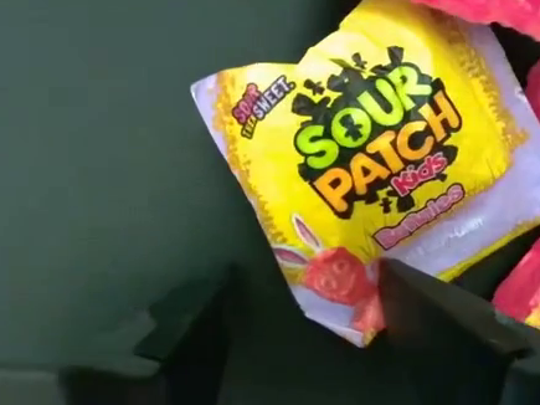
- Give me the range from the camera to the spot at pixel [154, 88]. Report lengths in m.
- Roughly 0.097 metres from the viewpoint.
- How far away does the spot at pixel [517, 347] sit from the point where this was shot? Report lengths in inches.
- 2.4 inches, roughly.
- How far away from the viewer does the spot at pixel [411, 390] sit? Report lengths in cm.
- It's roughly 9.8 centimetres from the lens.
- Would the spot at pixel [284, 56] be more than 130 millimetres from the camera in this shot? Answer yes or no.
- No.
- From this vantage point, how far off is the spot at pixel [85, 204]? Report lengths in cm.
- 9.3 centimetres from the camera.
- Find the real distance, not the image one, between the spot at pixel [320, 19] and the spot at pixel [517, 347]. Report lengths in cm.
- Estimated: 8.3 centimetres.
